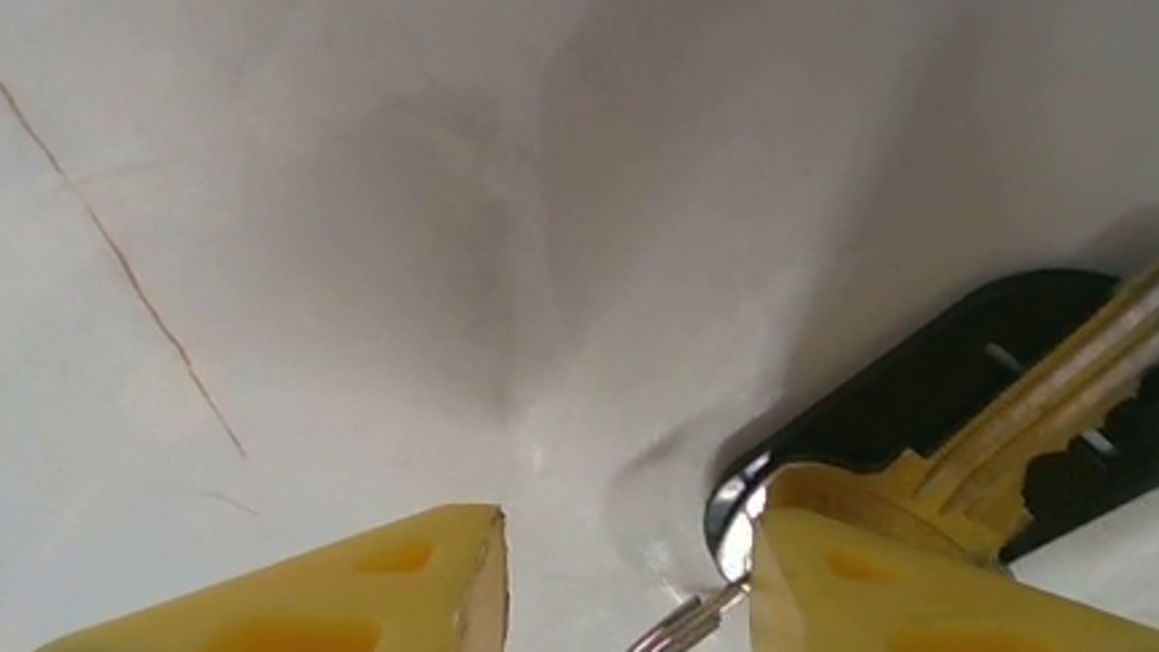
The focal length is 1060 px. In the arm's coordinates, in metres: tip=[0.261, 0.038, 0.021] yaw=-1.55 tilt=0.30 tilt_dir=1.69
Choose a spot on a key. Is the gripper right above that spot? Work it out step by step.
Key: pixel (1039, 397)
Spot straight below the gripper: (661, 478)
Gap right in the picture ≈ 0.030 m
Gap up in the picture ≈ 0.020 m
Picture right, in the arm's axes = (cos(yaw), sin(yaw)) = (cos(-1.55), sin(-1.55)) = (0.021, -1.000)
Picture up, in the arm's axes = (-sin(yaw), cos(yaw)) = (1.000, 0.021)
Move = gap right × picture right + gap up × picture up = 0.030 × (0.021, -1.000) + 0.020 × (1.000, 0.021) = (0.021, -0.030) m
Target = tip + move = (0.261, 0.038) + (0.021, -0.030) = (0.282, 0.008) m
Length of the move = √(0.021² + (-0.030)²) = 0.037 m
Lined up (within 0.02 m)? 0.037 ≥ 0.02, so no
